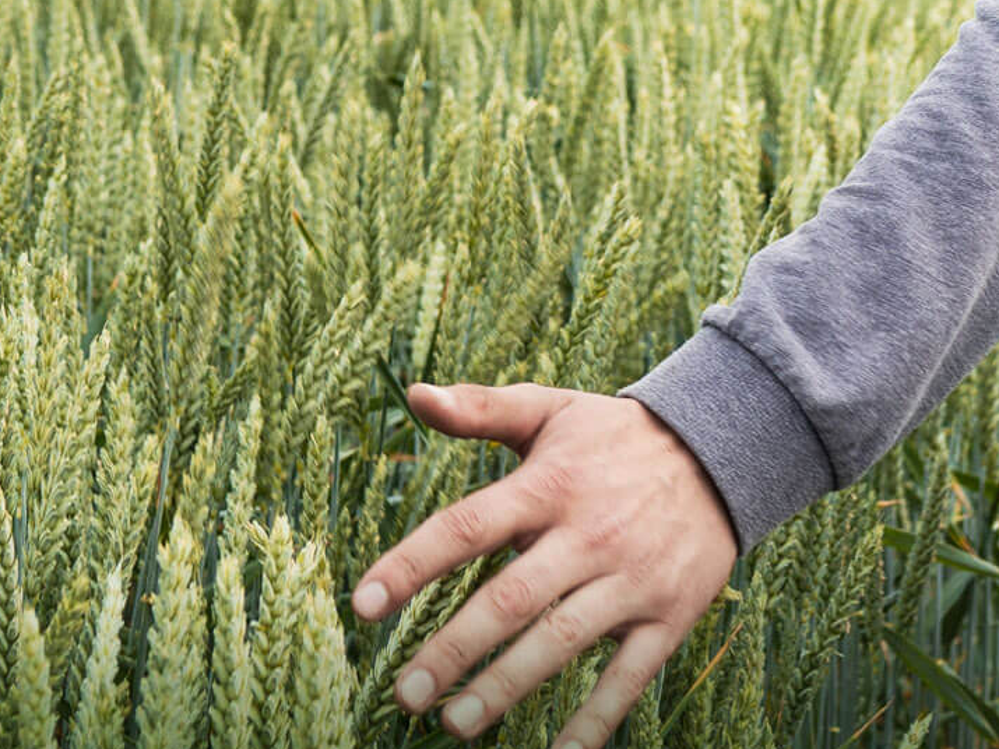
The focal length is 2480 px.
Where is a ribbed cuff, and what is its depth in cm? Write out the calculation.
Location: (738, 429)
Opposite edges: (679, 347), (797, 513)
Size in pixels = sqrt((797 - 679)^2 + (513 - 347)^2) = 204 px
Actual size: about 9.3 cm
Depth = focal length * actual size / size in pixels = 2480 * 9.3 / 204 = 113.1 cm
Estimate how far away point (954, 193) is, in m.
1.135
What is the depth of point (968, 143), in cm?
114.0
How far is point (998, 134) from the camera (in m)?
1.140
